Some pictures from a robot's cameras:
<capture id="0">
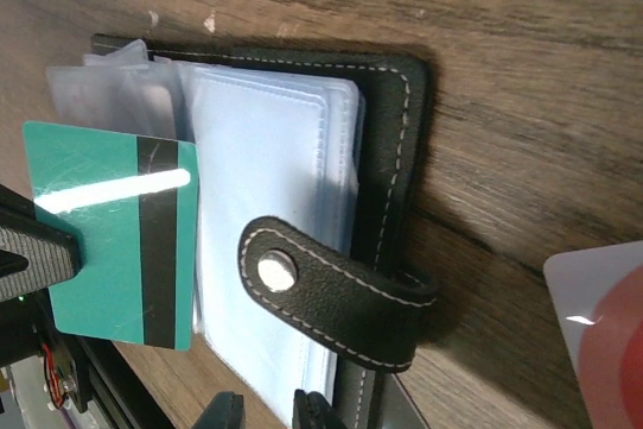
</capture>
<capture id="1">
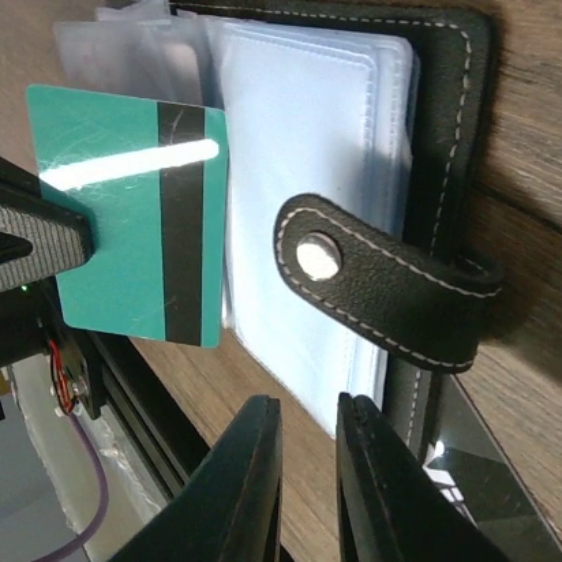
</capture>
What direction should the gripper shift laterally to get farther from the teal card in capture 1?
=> Right.
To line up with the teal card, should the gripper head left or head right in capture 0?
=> Left.
